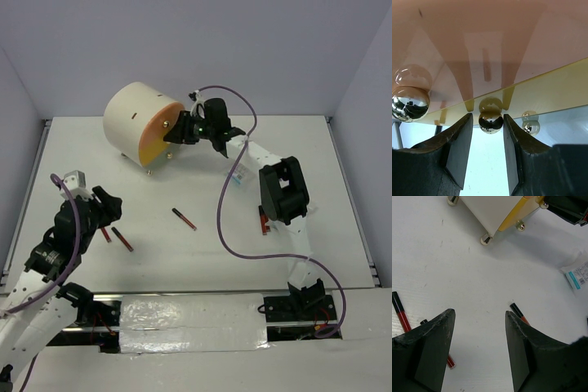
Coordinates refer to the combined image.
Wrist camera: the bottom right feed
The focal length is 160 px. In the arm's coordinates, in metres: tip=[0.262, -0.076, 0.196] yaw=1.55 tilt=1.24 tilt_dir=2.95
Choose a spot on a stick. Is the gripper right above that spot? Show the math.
Stick: at (399, 312)
Spot straight below the gripper: (439, 330)
Offset right in the picture ≈ -0.073 m
Offset up in the picture ≈ 0.025 m
Picture right, in the arm's axes = (cos(yaw), sin(yaw)) = (cos(1.55), sin(1.55)) = (0.021, 1.000)
Picture up, in the arm's axes = (-sin(yaw), cos(yaw)) = (-1.000, 0.021)
Move = offset right × picture right + offset up × picture up = -0.073 × (0.021, 1.000) + 0.025 × (-1.000, 0.021) = (-0.027, -0.072) m
Goal = tip + move = (0.262, -0.076) + (-0.027, -0.072) = (0.235, -0.148) m
Length of the move = √((-0.027)² + (-0.072)²) = 0.077 m
Lined up (within 0.02 m)? 0.077 ≥ 0.02, so no
